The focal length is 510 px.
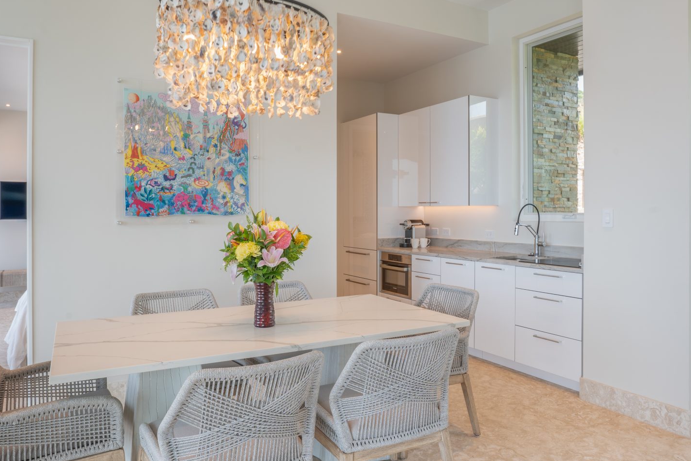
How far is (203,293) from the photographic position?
296 centimetres

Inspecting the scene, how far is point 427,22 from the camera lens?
446 cm

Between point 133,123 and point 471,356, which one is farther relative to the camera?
point 471,356

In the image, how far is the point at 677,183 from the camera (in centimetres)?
289

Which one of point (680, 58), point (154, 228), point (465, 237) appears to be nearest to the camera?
point (680, 58)

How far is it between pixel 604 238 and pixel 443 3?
8.48ft

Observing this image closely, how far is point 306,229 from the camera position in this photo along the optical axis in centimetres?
397

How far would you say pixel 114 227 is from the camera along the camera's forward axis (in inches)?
131

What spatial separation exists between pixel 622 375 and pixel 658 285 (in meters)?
0.64

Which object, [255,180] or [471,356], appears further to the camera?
[471,356]

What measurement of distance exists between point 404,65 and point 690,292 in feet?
12.0

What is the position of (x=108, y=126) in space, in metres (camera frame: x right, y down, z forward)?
(-1.57, -0.69, 3.28)

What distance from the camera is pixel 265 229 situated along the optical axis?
216cm

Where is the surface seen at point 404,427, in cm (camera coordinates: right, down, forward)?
(22, 74, 196)

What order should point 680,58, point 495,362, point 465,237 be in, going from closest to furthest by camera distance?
1. point 680,58
2. point 495,362
3. point 465,237

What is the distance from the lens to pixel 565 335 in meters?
3.61

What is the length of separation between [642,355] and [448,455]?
176cm

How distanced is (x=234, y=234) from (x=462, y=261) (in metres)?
2.66

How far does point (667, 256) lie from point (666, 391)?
2.56 feet

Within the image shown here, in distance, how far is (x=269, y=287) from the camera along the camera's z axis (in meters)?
2.24

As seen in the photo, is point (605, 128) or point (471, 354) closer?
point (605, 128)

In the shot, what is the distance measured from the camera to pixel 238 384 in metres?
1.53

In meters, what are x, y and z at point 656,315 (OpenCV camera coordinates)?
(1.83, 0.49, 3.04)
